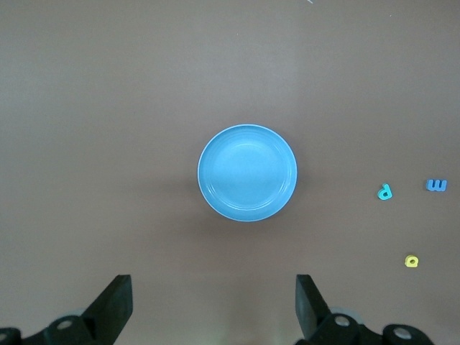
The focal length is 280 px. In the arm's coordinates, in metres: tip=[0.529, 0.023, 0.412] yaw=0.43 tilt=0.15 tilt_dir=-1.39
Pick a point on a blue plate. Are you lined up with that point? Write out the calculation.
Blue plate: at (246, 164)
Spot straight below the gripper: (234, 159)
Offset right in the image ≈ 0.025 m
Offset up in the image ≈ -0.011 m
Image right, in the arm's axes = (cos(yaw), sin(yaw)) = (cos(0.43), sin(0.43)) = (0.909, 0.417)
Image up, in the arm's axes = (-sin(yaw), cos(yaw)) = (-0.417, 0.909)
Move = offset right × image right + offset up × image up = 0.025 × (0.909, 0.417) + (-0.011) × (-0.417, 0.909) = (0.027, 0.000) m
Goal = tip + move = (0.529, 0.023) + (0.027, 0.000) = (0.556, 0.023) m
Distance to move = √(0.027² + 0.000²) = 0.027 m
Lined up (within 0.02 m)? 0.027 ≥ 0.02, so no
